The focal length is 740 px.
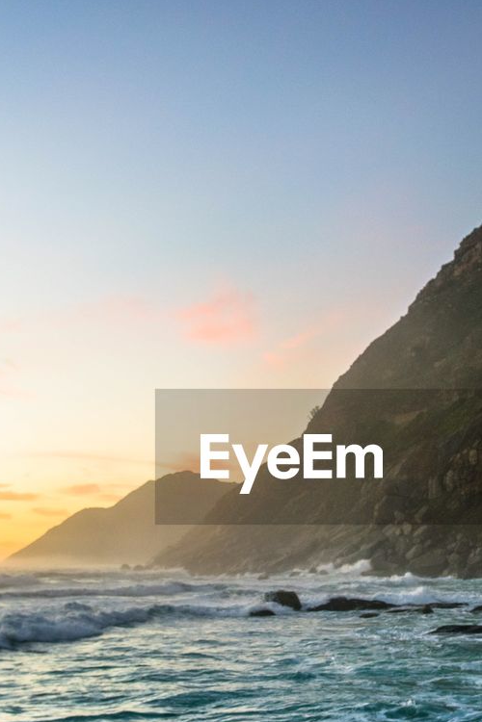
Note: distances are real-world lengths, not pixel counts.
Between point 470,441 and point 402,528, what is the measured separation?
11.9 metres

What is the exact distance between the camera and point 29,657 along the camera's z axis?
885 inches

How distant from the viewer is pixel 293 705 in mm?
13332

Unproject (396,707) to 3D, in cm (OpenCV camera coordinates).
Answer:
(282, 628, 1252)

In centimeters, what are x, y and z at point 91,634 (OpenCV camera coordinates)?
(-623, 1139, 2961)

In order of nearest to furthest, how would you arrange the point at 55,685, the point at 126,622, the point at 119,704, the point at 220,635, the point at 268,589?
1. the point at 119,704
2. the point at 55,685
3. the point at 220,635
4. the point at 126,622
5. the point at 268,589

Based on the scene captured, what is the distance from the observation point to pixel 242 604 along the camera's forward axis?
43138mm

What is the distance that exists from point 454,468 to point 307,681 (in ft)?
207

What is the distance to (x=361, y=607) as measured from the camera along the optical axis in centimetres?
3858

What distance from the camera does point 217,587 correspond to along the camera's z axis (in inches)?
2399

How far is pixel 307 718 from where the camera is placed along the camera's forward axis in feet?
39.5

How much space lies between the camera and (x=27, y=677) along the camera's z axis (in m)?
18.2

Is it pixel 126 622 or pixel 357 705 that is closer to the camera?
pixel 357 705

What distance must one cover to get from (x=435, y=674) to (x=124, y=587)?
42.5 meters

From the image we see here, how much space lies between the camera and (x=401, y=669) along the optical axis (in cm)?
1735

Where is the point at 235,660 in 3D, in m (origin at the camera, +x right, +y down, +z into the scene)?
(-0.17, 8.70, 20.38)

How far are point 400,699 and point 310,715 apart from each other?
6.82ft

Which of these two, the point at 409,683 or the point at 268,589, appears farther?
the point at 268,589

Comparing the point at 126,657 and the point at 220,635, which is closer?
the point at 126,657

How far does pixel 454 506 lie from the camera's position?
73263mm

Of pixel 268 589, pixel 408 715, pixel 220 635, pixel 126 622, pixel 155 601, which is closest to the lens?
pixel 408 715

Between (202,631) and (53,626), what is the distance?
6.09 meters

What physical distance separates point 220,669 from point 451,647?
761 centimetres
